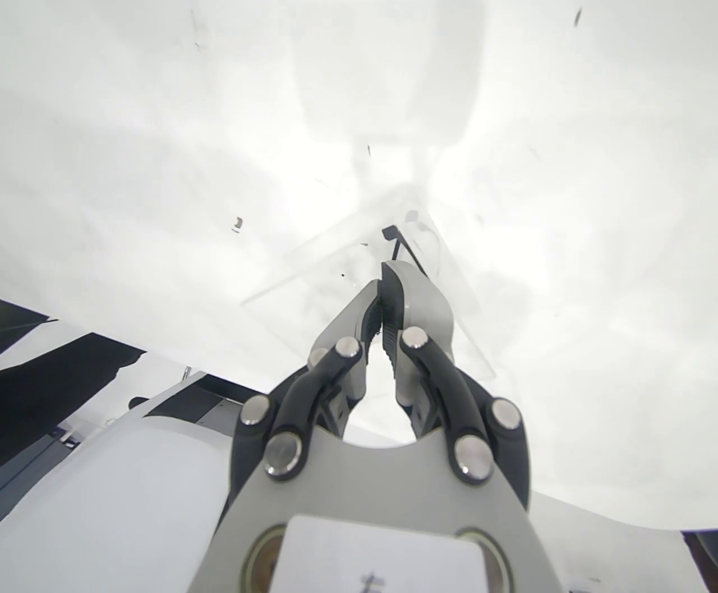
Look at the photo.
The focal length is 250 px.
### Calculate the distance from point 294,188 to point 564,443.
(A) 16 cm
(B) 9 cm
(C) 53 cm
(D) 29 cm
(D)

### How far is point 294,188 from where the picture was taken?
(A) 13 cm
(B) 18 cm
(A)

### Say whether point 179,313 sits closer to the lens than point 580,396 does.
(A) No
(B) Yes
(A)

### Range to point 530,119?
(A) 15 cm
(B) 9 cm
(B)

